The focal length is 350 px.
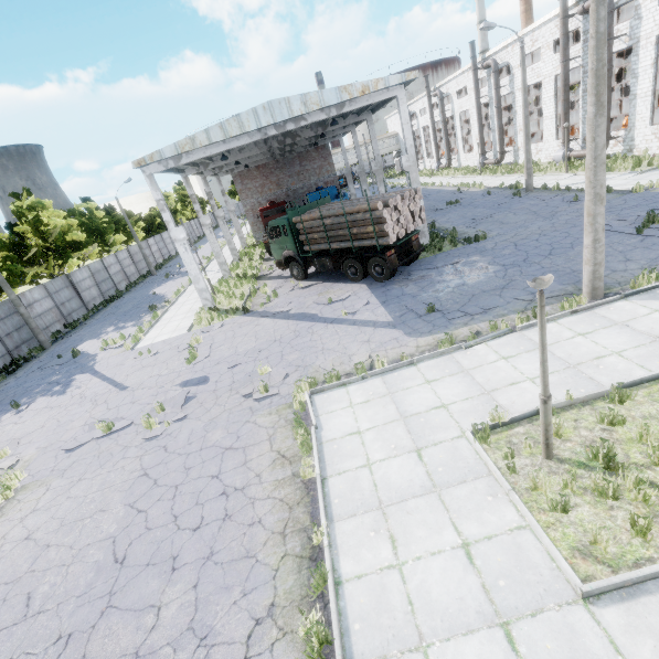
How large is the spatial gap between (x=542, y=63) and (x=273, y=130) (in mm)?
29024

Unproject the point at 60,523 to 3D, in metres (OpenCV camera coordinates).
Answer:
(-6.18, 4.45, 8.07)

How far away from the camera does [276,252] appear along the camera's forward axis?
67.9ft

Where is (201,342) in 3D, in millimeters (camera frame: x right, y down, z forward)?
(-5891, 588, 16141)

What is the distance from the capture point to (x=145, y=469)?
8968mm

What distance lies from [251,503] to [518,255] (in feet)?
45.5

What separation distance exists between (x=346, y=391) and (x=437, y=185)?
37.9 meters

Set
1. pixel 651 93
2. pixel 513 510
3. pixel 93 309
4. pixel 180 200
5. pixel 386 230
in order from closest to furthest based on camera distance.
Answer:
pixel 513 510
pixel 386 230
pixel 651 93
pixel 93 309
pixel 180 200

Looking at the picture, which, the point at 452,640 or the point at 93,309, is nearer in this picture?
the point at 452,640

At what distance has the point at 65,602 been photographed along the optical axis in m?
6.25

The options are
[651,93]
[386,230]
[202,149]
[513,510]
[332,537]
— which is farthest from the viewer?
[651,93]

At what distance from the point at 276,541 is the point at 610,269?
12.6 metres

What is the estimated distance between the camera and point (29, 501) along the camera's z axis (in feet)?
29.9

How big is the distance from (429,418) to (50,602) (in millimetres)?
7927

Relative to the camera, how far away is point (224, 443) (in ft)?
29.6

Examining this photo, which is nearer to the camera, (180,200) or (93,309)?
(93,309)

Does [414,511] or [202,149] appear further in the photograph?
[202,149]

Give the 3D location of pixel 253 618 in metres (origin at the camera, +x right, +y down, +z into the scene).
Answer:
(-1.11, 4.21, 5.18)

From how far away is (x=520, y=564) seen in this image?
192 inches

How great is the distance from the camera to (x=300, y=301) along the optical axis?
57.0ft

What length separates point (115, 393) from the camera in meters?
13.7

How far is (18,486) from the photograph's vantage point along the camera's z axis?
9.89 metres

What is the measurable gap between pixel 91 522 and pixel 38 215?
104ft
